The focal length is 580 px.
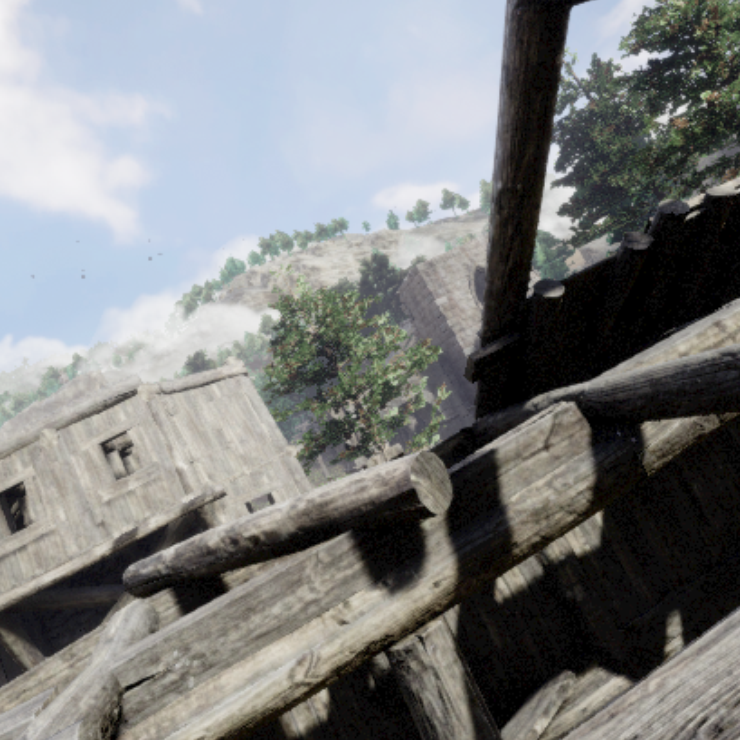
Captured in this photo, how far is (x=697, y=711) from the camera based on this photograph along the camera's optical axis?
981mm

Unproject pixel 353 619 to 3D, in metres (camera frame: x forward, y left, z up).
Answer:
(4.43, 0.15, -1.80)

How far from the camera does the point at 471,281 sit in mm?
31165

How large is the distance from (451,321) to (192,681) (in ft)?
89.7

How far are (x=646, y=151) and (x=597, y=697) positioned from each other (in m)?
12.8

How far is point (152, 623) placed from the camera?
5940 mm

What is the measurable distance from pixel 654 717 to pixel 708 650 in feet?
0.57

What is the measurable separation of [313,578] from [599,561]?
4.69 metres

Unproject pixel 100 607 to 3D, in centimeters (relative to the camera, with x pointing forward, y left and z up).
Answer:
(1371, 643, -556)

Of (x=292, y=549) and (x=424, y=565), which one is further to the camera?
(x=292, y=549)

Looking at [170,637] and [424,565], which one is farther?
[424,565]

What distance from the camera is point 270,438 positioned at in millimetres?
15386

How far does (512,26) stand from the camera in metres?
4.22

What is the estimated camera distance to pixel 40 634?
13.3 metres

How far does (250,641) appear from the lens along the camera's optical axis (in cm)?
428

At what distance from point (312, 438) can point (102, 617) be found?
271 inches

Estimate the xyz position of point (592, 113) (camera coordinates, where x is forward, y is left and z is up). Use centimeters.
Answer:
(2065, -779, 917)

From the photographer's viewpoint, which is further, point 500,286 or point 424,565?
point 500,286

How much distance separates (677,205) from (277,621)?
556 cm

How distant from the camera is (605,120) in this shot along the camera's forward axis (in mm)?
21701

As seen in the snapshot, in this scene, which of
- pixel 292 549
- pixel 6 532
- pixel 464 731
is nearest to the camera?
pixel 464 731

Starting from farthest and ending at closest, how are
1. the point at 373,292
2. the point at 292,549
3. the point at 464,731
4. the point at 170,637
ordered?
1. the point at 373,292
2. the point at 292,549
3. the point at 464,731
4. the point at 170,637

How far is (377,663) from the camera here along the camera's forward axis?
22.7ft
